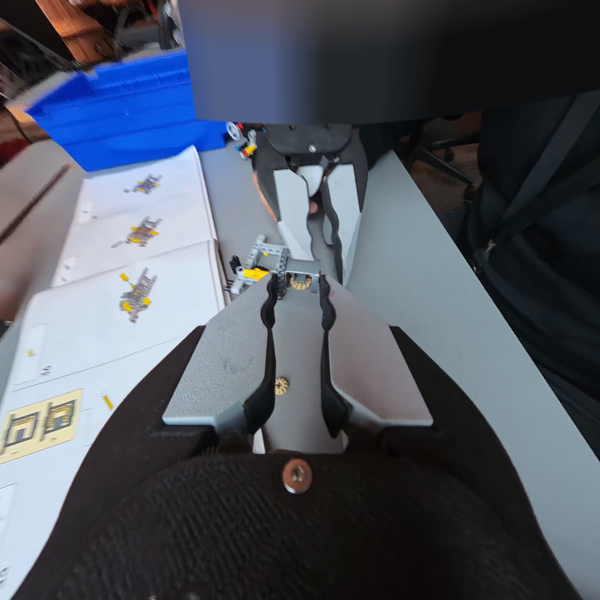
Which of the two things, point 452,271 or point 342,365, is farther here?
point 452,271

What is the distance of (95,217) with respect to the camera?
36.1 cm

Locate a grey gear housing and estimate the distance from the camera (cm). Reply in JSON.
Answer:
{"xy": [302, 267], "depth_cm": 14.1}

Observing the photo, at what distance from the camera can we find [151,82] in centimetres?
51.8

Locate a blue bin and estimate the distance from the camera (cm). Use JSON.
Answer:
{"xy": [130, 110], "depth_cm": 38.9}

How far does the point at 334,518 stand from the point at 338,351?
4.5 cm

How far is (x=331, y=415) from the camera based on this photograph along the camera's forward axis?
0.076 meters

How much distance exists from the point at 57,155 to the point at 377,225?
2.230 ft

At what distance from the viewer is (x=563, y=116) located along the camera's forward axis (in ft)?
0.622

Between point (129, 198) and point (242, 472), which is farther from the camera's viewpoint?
point (129, 198)

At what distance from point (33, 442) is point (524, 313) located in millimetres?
465

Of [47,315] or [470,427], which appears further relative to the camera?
[47,315]

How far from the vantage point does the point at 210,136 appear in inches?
17.14

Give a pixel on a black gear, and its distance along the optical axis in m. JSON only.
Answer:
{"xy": [282, 279], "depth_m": 0.142}

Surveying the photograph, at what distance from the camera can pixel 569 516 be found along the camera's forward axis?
13.6 centimetres

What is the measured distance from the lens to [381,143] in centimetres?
34.3

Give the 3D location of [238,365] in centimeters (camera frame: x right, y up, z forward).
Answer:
(-1.9, -2.0, 7.8)

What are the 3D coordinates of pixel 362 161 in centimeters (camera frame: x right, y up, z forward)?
(5.4, 11.9, 21.5)

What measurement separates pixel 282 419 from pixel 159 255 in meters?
0.223

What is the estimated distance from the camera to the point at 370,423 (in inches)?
2.52
